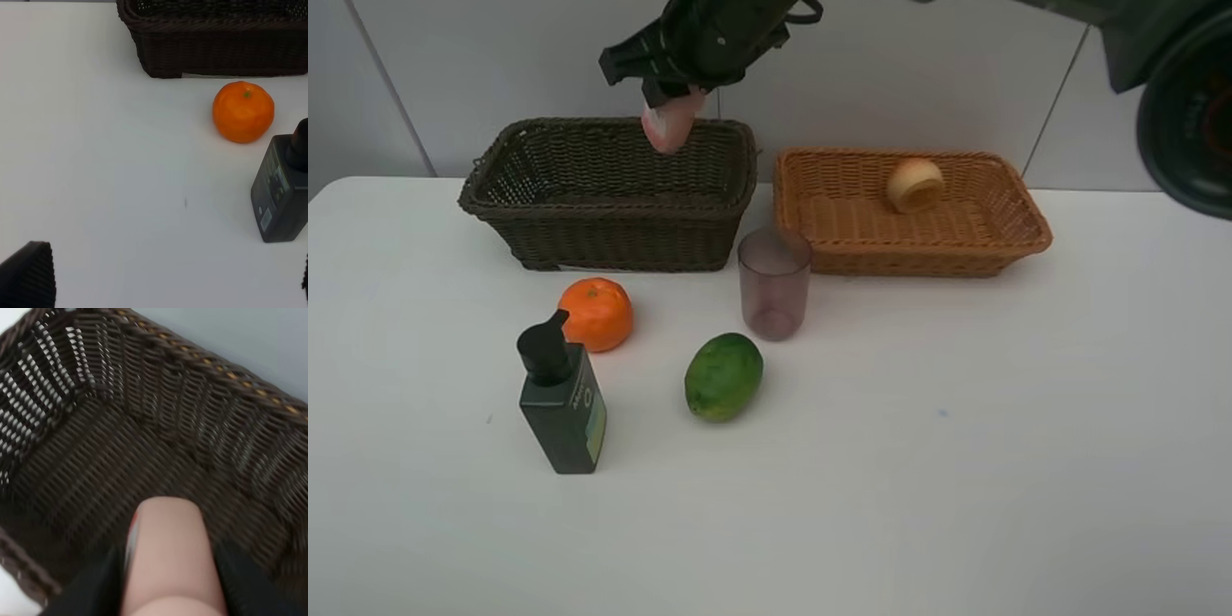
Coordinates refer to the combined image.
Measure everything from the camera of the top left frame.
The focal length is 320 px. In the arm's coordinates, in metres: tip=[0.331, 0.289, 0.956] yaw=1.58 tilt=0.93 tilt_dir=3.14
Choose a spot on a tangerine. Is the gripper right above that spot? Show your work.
Tangerine: at (242, 112)
Going straight down, the gripper lands at: (158, 307)
Offset right in the image ≈ 0.100 m
Offset up in the image ≈ 0.211 m
Image right, in the arm's axes = (cos(yaw), sin(yaw)) = (cos(1.58), sin(1.58)) = (-0.009, 1.000)
Image up, in the arm's axes = (-sin(yaw), cos(yaw)) = (-1.000, -0.009)
Move = offset right × image right + offset up × image up = 0.100 × (-0.009, 1.000) + 0.211 × (-1.000, -0.009) = (-0.212, 0.098) m
Goal = tip + move = (0.331, 0.289) + (-0.212, 0.098) = (0.119, 0.387) m
Length of the move = √((-0.212)² + 0.098²) = 0.234 m
Lined up (within 0.02 m)? 0.234 ≥ 0.02, so no
